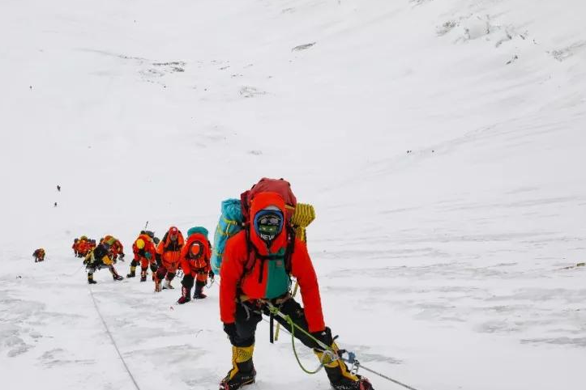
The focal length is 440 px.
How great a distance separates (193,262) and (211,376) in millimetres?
4151

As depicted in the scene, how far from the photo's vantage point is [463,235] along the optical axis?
27.4 feet

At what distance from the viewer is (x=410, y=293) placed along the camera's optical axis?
645 centimetres

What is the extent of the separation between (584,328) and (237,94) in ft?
110

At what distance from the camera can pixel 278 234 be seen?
354cm

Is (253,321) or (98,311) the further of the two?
(98,311)

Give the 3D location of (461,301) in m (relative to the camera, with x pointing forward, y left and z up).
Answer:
(5.70, -2.03, -1.31)

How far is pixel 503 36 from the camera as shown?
1011 inches

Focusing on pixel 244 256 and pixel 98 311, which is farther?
pixel 98 311

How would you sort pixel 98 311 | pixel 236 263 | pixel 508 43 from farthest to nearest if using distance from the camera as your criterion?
pixel 508 43 → pixel 98 311 → pixel 236 263

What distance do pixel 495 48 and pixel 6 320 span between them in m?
26.4

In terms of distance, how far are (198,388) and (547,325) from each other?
3404mm

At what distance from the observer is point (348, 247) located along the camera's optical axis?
9686 mm

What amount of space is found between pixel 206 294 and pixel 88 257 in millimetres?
3642

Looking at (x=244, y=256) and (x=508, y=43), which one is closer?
(x=244, y=256)

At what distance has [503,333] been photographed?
182 inches

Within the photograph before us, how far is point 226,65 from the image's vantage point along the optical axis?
43.4 meters

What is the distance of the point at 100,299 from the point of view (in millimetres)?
8309

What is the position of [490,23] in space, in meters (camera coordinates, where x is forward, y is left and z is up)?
(28.01, -11.64, 10.30)

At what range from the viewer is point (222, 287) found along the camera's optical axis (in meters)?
3.64

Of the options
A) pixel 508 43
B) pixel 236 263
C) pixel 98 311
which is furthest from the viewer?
pixel 508 43

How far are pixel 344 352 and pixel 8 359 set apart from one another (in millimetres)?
3943

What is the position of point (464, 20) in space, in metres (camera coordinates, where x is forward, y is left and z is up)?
(30.26, -10.99, 11.37)
